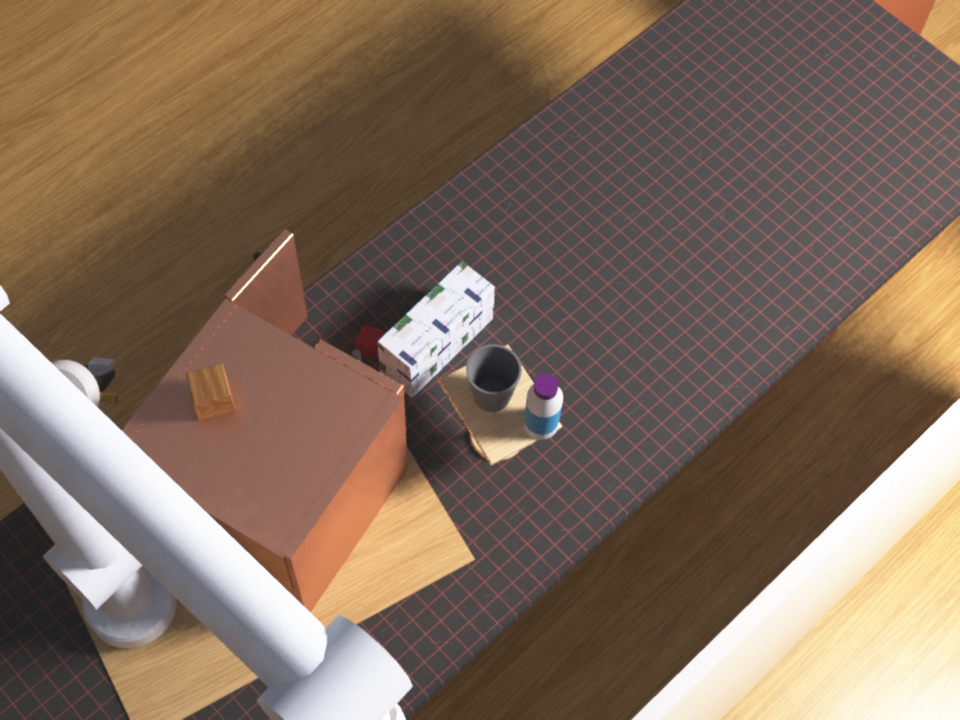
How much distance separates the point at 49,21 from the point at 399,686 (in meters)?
2.444

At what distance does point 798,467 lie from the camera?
278.1cm

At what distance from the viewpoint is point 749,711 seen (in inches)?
101.11

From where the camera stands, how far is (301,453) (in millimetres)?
1736

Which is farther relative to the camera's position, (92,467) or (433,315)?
(433,315)

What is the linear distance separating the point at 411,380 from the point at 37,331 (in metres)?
1.195

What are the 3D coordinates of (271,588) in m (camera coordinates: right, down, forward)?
(-0.170, 0.186, 1.189)

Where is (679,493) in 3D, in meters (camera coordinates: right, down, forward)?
(0.376, 0.252, 2.752)

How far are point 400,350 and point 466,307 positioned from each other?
11.1cm

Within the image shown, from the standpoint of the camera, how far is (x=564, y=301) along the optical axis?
82.66 inches

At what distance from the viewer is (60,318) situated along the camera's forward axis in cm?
289.2

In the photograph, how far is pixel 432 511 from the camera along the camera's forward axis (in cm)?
194.7

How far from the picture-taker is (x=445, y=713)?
8.382 feet

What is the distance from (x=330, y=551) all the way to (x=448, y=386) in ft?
0.877

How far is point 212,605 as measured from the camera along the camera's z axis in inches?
46.22

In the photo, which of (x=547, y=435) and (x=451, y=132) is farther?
(x=451, y=132)

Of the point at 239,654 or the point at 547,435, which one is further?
the point at 547,435
